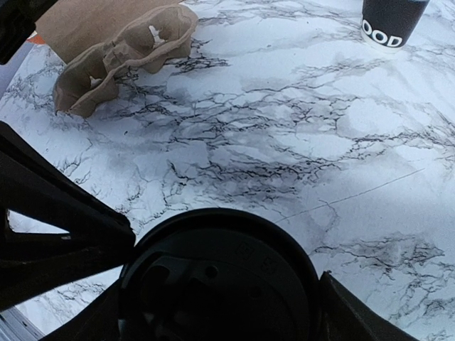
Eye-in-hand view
(1) Does moving the brown cup carrier to the image centre require increasing its x-coordinate?
(A) yes (B) no
Solution: (A) yes
(2) Which half of the photo could you skip when looking for the part of the brown napkin @ column 75, row 25, right or left?
(A) right (B) left
Solution: (A) right
